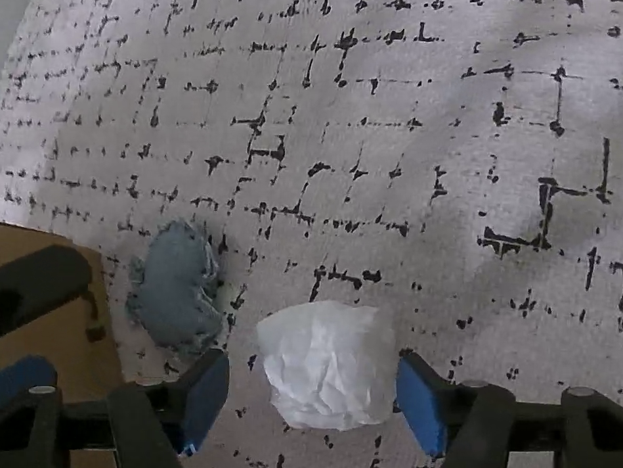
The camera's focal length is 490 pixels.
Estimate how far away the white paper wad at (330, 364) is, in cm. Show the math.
Physical size ≈ 4.3 cm
Edge pixels: (320, 301), (341, 430)
Size in pixels = √((341 − 320)² + (430 − 301)²) = 131 px
Distance from the camera = focal length × physical size / size in pixels = 490 × 4.3 / 131 = 16.1 cm
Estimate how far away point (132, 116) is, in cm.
27.9
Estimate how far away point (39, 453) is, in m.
0.06
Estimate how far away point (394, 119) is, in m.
0.19
